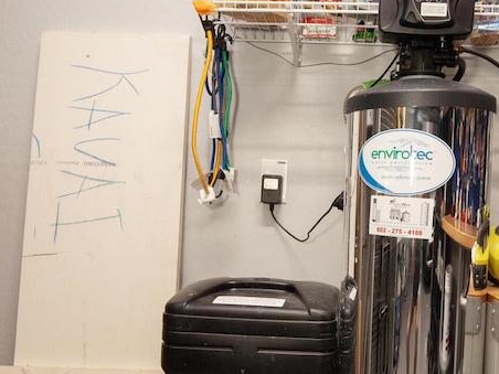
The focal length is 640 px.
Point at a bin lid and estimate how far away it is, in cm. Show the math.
Location: (255, 307)
Edges: (165, 309), (335, 309)
Apparent size = 335 - 165 = 170 px
Physical size: about 35.8 cm
Depth = focal length * physical size / apparent size = 640 * 35.8 / 170 = 134.8 cm
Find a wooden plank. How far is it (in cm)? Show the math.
Location: (104, 201)
Edges: (87, 366), (120, 35)
Apparent size = sqrt((120 - 87)^2 + (366 - 35)^2) = 333 px
Physical size: about 89.6 cm
Depth = focal length * physical size / apparent size = 640 * 89.6 / 333 = 172.2 cm
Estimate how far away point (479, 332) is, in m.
1.346
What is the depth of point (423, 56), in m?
1.364
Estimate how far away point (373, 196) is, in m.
1.269
